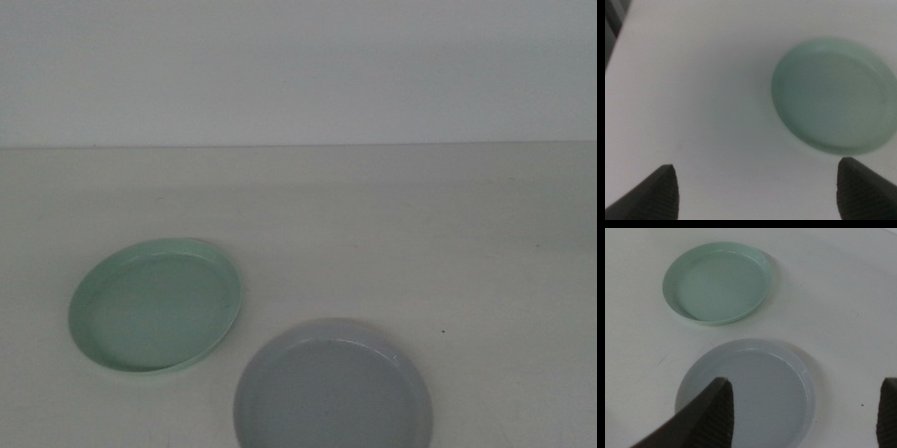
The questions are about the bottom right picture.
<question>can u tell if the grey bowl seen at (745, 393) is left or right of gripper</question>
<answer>left</answer>
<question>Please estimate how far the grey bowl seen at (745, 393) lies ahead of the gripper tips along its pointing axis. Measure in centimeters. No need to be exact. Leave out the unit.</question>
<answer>32</answer>
